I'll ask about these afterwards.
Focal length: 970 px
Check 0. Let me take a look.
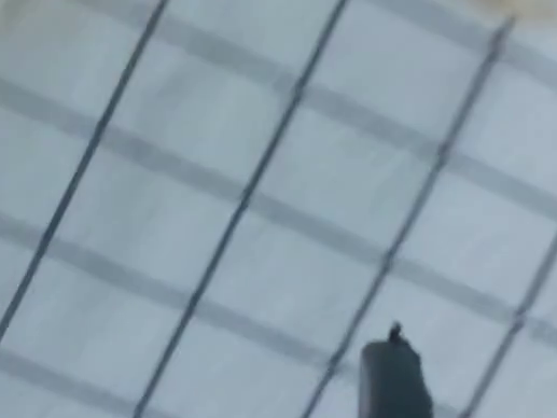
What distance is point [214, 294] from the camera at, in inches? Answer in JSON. {"result_in": 11.5}
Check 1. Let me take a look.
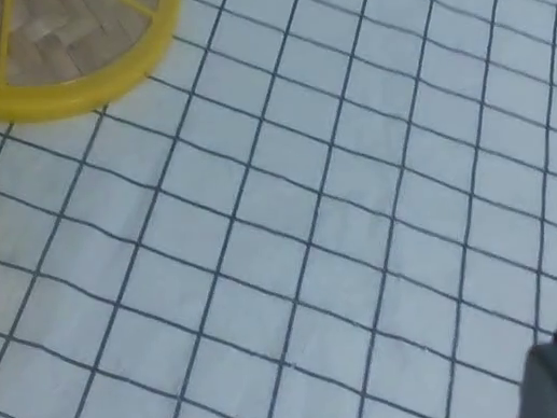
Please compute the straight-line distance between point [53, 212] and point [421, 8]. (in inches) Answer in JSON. {"result_in": 12.9}
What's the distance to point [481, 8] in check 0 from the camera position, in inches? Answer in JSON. {"result_in": 11.7}
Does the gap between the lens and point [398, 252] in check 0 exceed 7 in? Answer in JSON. {"result": true}
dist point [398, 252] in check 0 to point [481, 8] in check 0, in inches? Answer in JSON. {"result_in": 3.0}
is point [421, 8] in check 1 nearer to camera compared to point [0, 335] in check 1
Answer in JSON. {"result": false}
